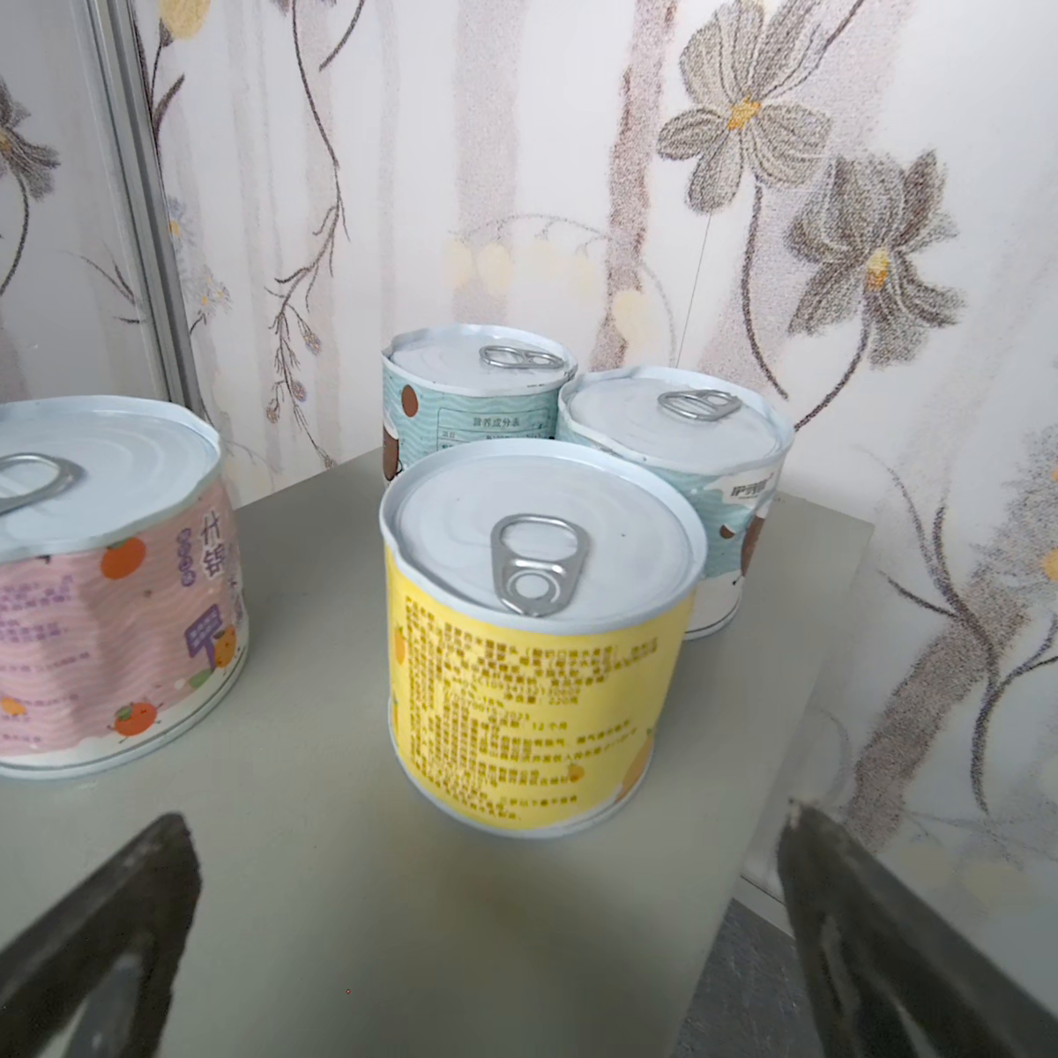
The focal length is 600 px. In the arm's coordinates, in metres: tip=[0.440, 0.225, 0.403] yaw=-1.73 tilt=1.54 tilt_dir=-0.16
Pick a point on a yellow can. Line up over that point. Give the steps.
Yellow can: pixel (532, 659)
Where the gripper would land: (466, 997)
Gap right in the picture ≈ 0.010 m
Gap up in the picture ≈ 0.029 m
Picture right, in the arm's axes = (cos(yaw), sin(yaw)) = (cos(-1.73), sin(-1.73)) = (-0.159, -0.987)
Picture up, in the arm's axes = (-sin(yaw), cos(yaw)) = (0.987, -0.159)
Move = gap right · picture right + gap up · picture up = 0.010 · (-0.159, -0.987) + 0.029 · (0.987, -0.159) = (0.027, -0.014) m
Goal = tip + move = (0.440, 0.225) + (0.027, -0.014) = (0.467, 0.211) m
Length of the move = √(0.027² + (-0.014)²) = 0.030 m
Lined up before moving (within 0.02 m)? 0.030 ≥ 0.02, so no
